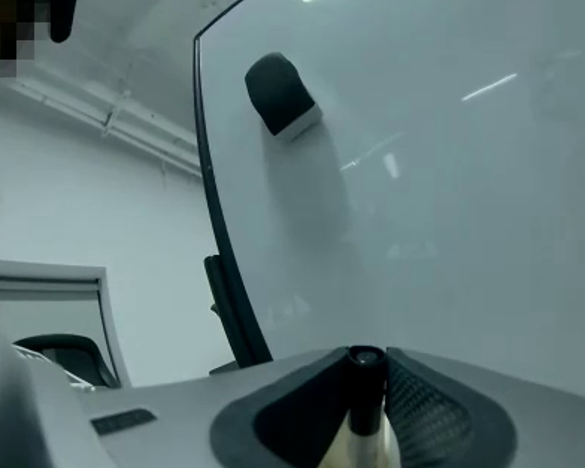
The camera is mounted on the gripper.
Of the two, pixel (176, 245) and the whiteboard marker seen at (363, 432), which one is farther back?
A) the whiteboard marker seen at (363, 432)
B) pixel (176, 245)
B
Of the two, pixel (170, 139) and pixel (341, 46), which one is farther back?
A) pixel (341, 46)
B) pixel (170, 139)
B
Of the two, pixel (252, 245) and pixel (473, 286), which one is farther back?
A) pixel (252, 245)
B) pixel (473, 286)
A
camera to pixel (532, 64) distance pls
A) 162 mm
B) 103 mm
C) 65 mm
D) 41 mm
B
